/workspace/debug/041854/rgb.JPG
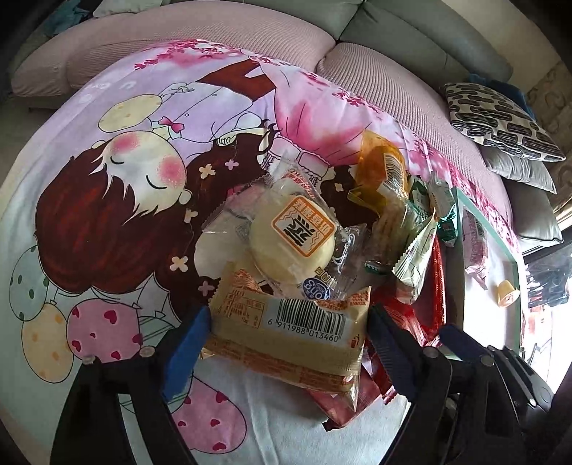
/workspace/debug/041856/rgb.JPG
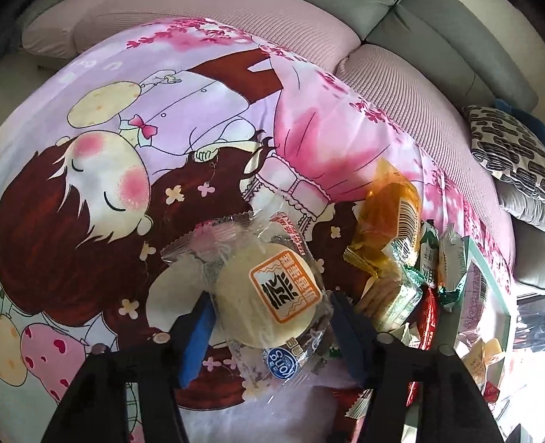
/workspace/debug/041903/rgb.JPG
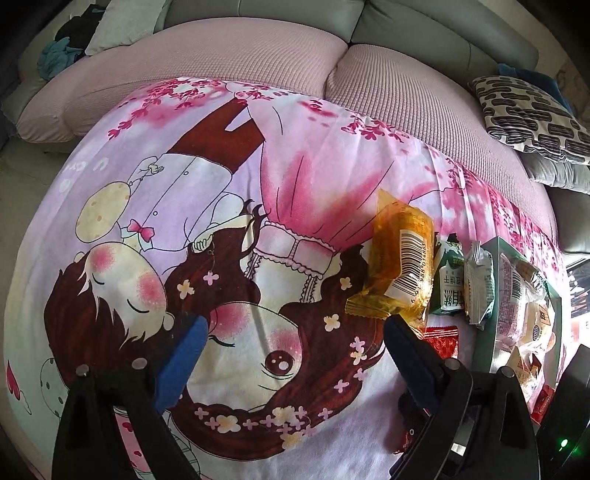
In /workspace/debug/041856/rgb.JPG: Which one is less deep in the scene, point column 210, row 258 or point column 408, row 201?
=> Point column 210, row 258 is the nearer one.
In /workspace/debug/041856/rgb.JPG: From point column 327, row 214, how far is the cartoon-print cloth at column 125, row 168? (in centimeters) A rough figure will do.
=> 15 cm or so.
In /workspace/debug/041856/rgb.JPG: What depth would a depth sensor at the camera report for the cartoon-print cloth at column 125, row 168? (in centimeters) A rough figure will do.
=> Around 13 cm.
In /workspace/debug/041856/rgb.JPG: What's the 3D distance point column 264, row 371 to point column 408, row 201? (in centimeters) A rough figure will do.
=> Straight line: 16 cm.
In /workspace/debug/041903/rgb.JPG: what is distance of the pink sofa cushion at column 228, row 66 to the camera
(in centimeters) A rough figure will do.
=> About 28 cm from the camera.
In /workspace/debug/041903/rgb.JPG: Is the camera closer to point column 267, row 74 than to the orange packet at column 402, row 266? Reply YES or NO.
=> NO.
